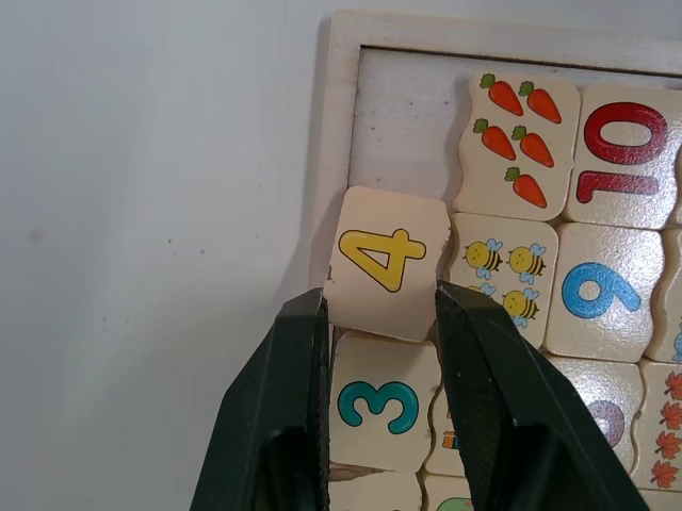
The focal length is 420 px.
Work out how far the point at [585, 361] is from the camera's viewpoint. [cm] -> The point at [585, 361] sits about 11.1 centimetres away.
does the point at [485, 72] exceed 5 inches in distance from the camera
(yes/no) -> No.
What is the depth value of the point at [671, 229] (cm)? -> It's roughly 10.8 centimetres from the lens.
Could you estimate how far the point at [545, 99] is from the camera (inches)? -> Around 4.1 inches.
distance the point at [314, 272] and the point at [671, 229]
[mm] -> Straight line: 94 millimetres.
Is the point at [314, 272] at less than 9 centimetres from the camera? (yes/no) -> No.
